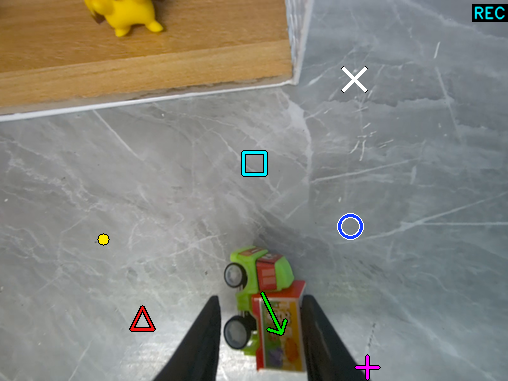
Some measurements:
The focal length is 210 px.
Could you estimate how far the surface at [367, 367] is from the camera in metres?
0.124
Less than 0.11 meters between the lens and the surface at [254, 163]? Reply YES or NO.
NO.
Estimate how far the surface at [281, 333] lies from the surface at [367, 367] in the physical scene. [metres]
0.076
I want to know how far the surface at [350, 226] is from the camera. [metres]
0.132
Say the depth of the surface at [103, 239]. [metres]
0.140
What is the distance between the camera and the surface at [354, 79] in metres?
0.140
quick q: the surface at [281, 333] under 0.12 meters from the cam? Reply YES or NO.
YES.
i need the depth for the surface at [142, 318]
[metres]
0.135
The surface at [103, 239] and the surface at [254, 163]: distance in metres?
0.106
